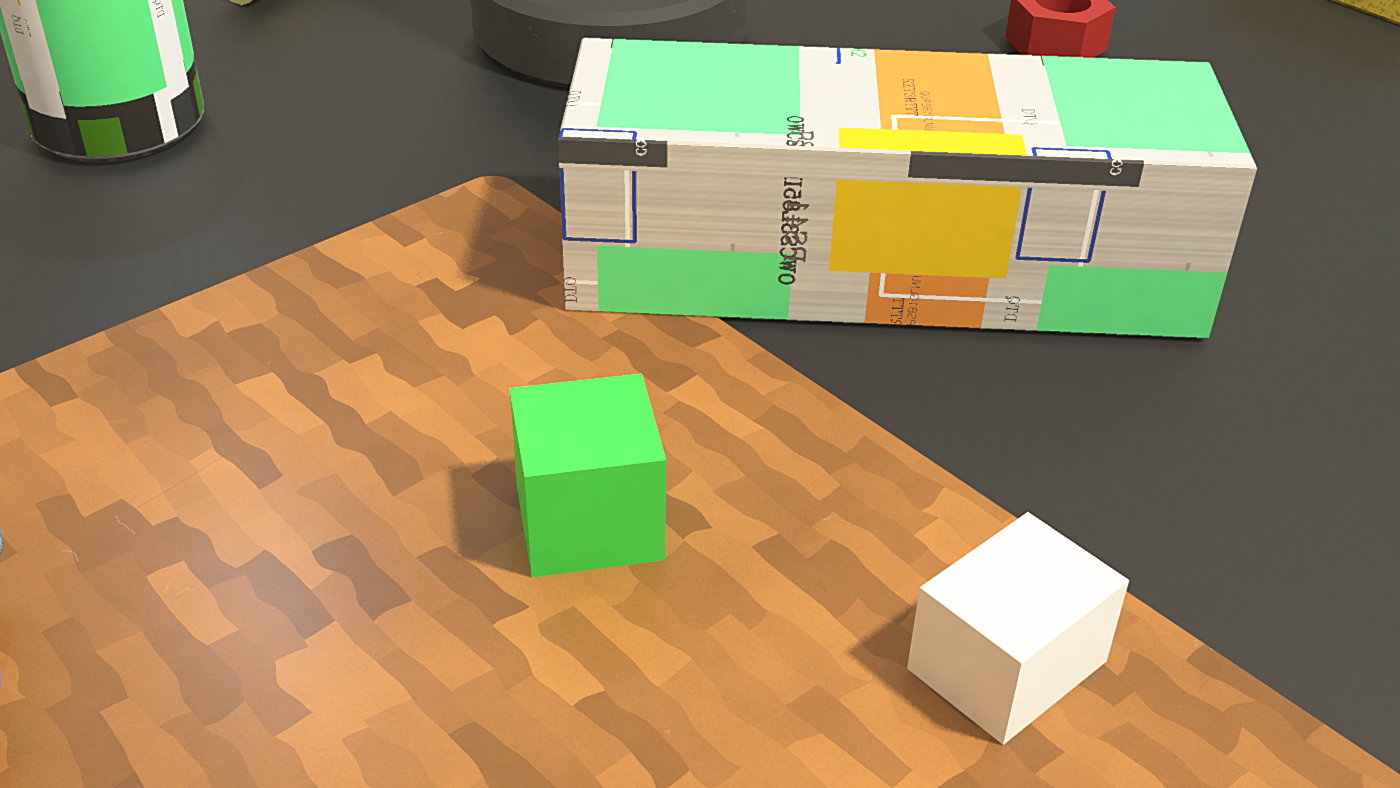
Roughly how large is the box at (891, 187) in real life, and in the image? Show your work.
Physical size ≈ 21.3 cm
Endpoints: (560, 174), (1246, 201)
Apparent size = √((1246 - 560)² + (201 - 174)²) = 687 px
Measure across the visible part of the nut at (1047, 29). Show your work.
Physical size ≈ 4.4 cm
Endpoints: (1006, 29), (1110, 29)
Apparent size = 1110 - 1006 = 104 px
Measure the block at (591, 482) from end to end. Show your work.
Physical size ≈ 5.2 cm
Endpoints: (581, 380), (601, 568)
Apparent size = √((601 - 581)² + (568 - 380)²) = 189 px
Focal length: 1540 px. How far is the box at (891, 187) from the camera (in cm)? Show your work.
Depth = focal length × physical size / apparent size = 1540 × 21.3 / 687 = 47.7 cm
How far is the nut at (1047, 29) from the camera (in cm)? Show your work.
Depth = focal length × physical size / apparent size = 1540 × 4.4 / 104 = 65.2 cm
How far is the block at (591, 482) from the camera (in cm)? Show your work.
Depth = focal length × physical size / apparent size = 1540 × 5.2 / 189 = 42.4 cm
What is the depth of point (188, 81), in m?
0.592
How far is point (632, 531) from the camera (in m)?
0.417
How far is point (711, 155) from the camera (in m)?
0.475
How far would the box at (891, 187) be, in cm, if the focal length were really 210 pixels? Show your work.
Depth = focal length × physical size / apparent size = 210 × 21.3 / 687 = 6.5 cm
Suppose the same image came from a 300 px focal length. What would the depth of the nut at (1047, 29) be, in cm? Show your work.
Depth = focal length × physical size / apparent size = 300 × 4.4 / 104 = 12.7 cm
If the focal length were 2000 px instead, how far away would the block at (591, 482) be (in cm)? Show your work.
Depth = focal length × physical size / apparent size = 2000 × 5.2 / 189 = 55.0 cm
